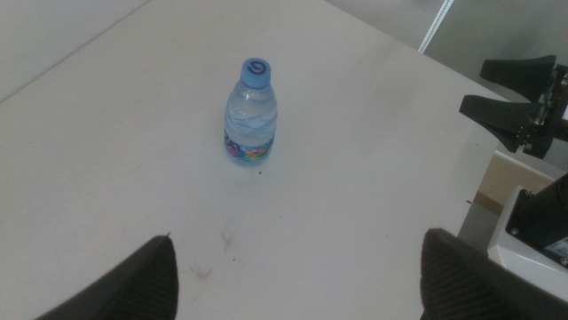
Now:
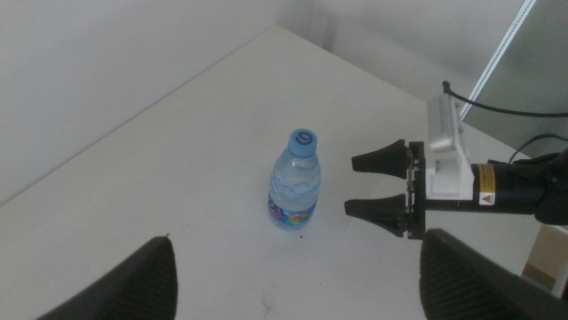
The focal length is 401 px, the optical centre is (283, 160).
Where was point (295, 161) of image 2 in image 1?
[248, 93]
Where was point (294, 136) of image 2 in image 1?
[246, 66]
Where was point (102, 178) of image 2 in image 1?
[43, 119]
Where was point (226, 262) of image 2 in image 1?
[183, 201]
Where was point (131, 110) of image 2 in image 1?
[69, 44]
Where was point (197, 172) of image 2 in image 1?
[148, 110]
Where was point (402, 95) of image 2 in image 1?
[361, 26]
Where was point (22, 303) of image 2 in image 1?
out of view
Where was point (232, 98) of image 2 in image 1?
[181, 30]
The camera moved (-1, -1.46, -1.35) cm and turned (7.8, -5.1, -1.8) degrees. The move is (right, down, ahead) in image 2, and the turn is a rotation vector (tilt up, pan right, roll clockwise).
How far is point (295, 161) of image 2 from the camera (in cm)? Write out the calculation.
Same point in image 1: (248, 93)
Lens distortion: small
Corrected for the turn = (248, 93) rotated by (-7.8, 5.1, 1.8) degrees = (285, 148)
Parallax in y = 148 - 161 = -13 px
Pixels from centre = 148 - 160 = -12 px
Depth = (focal length * move down - pixels from centre * move ahead) / parallax = (401 * (-1.46) - (-12) * (-1.35)) / (-13) = (-585.46 - 16.2) / (-13) = -601.66 / (-13) = 46.3 cm
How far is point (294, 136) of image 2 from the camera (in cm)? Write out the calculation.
Same point in image 1: (246, 66)
Lens distortion: small
Corrected for the turn = (246, 66) rotated by (-7.8, 5.1, 1.8) degrees = (284, 122)
Parallax in y = 122 - 136 = -14 px
Pixels from centre = 122 - 160 = -38 px
Depth = (focal length * move down - pixels from centre * move ahead) / parallax = (401 * (-1.46) - (-38) * (-1.35)) / (-14) = (-585.46 - 51.3) / (-14) = -636.76 / (-14) = 45.5 cm
